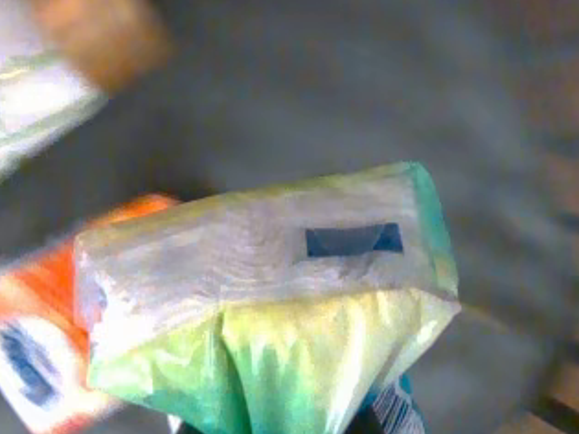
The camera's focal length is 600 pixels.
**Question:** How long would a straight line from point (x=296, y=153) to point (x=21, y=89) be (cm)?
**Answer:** 9.6cm

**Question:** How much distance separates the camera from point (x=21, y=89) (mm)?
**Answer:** 159mm

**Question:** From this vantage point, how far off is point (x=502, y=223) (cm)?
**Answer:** 23.6cm

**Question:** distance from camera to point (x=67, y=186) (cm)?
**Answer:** 20.4cm

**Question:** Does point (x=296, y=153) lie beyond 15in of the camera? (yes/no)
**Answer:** No

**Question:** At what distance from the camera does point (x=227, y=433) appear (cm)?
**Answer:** 7.2cm

